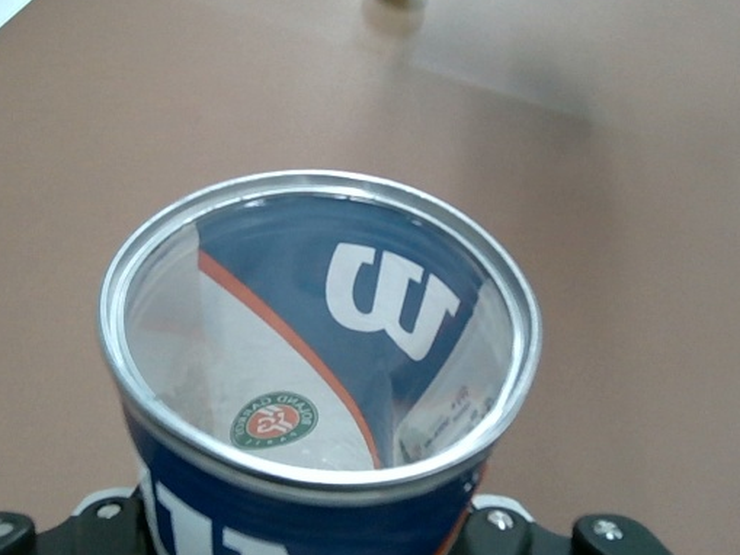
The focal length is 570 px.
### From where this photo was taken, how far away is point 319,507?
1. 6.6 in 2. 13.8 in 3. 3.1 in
3. 3.1 in

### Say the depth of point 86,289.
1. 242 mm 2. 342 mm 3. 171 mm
2. 342 mm

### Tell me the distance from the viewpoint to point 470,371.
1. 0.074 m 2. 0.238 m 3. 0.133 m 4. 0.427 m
3. 0.133 m

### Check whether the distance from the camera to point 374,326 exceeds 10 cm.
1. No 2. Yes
2. Yes

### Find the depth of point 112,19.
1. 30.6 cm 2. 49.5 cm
2. 49.5 cm

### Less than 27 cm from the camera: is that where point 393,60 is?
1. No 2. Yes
1. No

